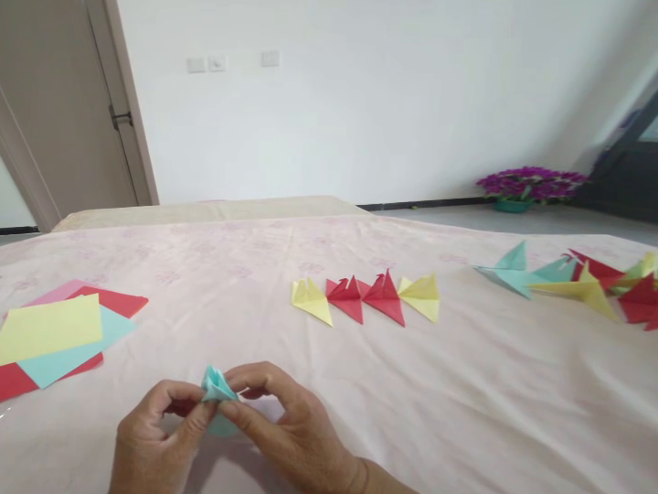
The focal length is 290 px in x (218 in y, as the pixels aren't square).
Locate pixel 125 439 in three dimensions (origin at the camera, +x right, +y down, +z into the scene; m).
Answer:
(-0.147, 0.198, 0.179)

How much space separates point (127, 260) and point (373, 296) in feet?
1.65

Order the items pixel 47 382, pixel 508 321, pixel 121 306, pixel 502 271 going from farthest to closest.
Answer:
pixel 502 271 > pixel 508 321 > pixel 121 306 > pixel 47 382

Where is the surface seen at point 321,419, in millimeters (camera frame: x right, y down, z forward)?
(-7, 178, 239)

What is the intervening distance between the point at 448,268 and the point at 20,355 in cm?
77.2

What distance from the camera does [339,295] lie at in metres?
0.52

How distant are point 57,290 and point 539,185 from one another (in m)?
2.79

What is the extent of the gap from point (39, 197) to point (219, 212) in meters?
1.57

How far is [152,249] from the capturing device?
23.70 inches

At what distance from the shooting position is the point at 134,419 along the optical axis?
18.7 centimetres

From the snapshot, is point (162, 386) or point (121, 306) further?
point (121, 306)

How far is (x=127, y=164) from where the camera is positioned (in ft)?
5.31

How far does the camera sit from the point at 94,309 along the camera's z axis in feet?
1.25

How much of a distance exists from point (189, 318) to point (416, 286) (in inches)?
15.05

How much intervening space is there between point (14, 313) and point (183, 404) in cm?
39.0

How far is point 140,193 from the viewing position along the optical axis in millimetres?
1742

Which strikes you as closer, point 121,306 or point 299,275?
point 121,306

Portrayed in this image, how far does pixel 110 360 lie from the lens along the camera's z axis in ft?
1.00

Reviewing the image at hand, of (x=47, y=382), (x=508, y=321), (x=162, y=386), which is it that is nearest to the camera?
(x=162, y=386)

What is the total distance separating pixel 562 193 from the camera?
253.4 cm

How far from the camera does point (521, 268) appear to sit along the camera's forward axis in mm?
667

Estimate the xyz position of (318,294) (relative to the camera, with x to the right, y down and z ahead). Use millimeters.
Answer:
(-19, 104, 507)
